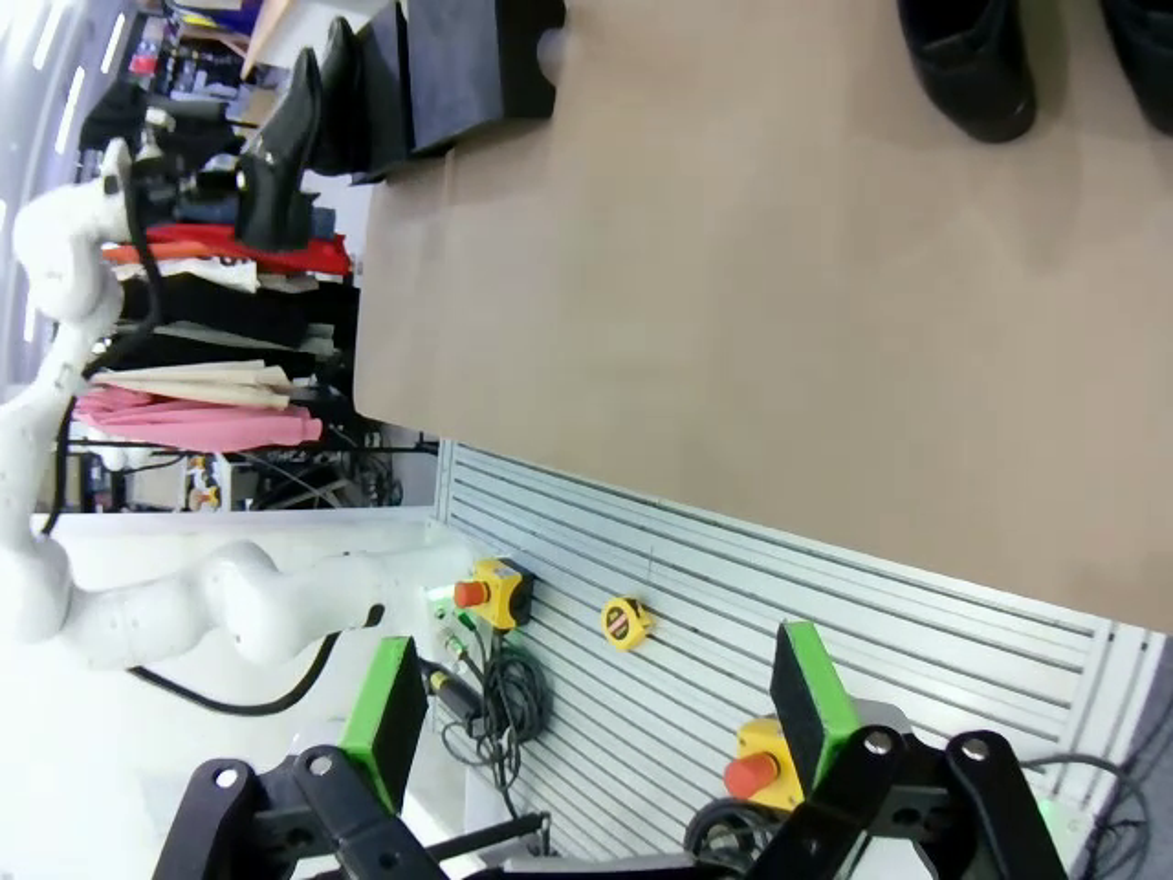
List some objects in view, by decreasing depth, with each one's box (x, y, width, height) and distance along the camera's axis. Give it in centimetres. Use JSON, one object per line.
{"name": "red garment", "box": [148, 224, 204, 51], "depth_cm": 184.3}
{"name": "pink garment", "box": [75, 387, 248, 66], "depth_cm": 153.8}
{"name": "red garment", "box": [103, 242, 115, 24], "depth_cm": 135.5}
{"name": "coiled black cable", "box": [442, 632, 108, 186], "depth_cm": 91.7}
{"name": "black shoe", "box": [310, 16, 60, 160], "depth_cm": 87.5}
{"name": "yellow tape measure", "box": [601, 598, 51, 53], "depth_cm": 75.7}
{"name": "black shoe", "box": [235, 50, 88, 201], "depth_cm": 68.5}
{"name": "coiled black cable", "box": [684, 798, 104, 78], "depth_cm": 62.1}
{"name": "black shoe", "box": [898, 0, 138, 143], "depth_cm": 24.8}

